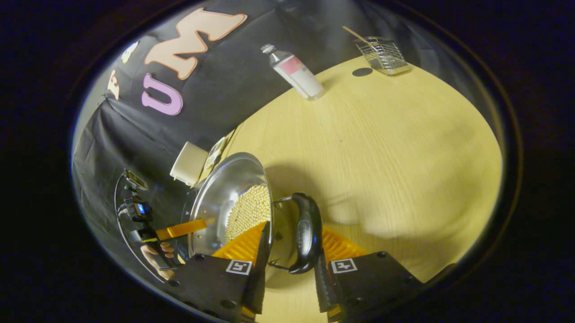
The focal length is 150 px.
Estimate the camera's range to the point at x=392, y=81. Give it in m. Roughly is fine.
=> Somewhere near 0.18 m.
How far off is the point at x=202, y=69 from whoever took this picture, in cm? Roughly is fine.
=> Estimated at 34 cm.
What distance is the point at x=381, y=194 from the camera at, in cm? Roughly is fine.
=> I'd estimate 13 cm.
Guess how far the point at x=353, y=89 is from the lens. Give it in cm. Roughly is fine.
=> 25 cm from the camera.
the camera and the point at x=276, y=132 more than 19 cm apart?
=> yes
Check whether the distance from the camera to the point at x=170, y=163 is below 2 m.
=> yes
